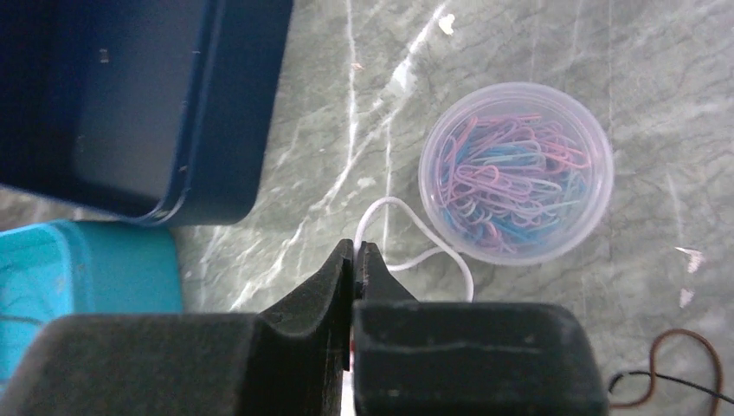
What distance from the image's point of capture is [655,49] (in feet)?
0.515

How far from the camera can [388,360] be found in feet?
0.103

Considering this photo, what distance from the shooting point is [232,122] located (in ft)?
0.583

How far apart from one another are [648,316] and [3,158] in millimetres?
366

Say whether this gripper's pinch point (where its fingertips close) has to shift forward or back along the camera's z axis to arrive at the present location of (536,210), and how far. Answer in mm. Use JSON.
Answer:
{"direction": "back", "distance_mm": 20}

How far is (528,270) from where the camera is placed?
0.548 ft

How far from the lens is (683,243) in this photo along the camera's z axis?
151 mm

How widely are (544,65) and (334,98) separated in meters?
0.103

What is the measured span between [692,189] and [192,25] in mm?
273

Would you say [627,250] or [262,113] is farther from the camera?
[262,113]

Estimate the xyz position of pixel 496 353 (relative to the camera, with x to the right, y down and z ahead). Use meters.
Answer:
(0.010, 0.012, 0.032)

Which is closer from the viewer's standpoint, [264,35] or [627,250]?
[627,250]

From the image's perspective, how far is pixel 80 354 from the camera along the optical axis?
0.105 feet

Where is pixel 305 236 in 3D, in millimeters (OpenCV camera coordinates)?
(-36, 16, 200)

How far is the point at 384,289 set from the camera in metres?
0.097

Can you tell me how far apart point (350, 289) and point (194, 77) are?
11.5 centimetres

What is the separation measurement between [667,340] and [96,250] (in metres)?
0.256

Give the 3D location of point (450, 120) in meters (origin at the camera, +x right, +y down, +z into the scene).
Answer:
(0.027, -0.030, 0.132)

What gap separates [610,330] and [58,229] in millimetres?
249

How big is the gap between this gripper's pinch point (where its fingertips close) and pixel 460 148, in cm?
5.6

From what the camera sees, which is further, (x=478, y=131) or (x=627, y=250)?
(x=627, y=250)

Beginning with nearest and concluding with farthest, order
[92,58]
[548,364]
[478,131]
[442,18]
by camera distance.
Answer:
[548,364] → [478,131] → [442,18] → [92,58]

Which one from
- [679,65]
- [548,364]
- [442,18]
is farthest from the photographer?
[442,18]

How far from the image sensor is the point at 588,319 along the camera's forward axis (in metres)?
0.159

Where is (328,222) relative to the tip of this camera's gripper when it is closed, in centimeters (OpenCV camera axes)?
(-1.8, -1.0, 4.7)

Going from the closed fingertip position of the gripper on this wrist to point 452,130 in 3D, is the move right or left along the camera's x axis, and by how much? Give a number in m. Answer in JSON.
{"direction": "right", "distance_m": 0.034}

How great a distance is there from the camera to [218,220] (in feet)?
0.639
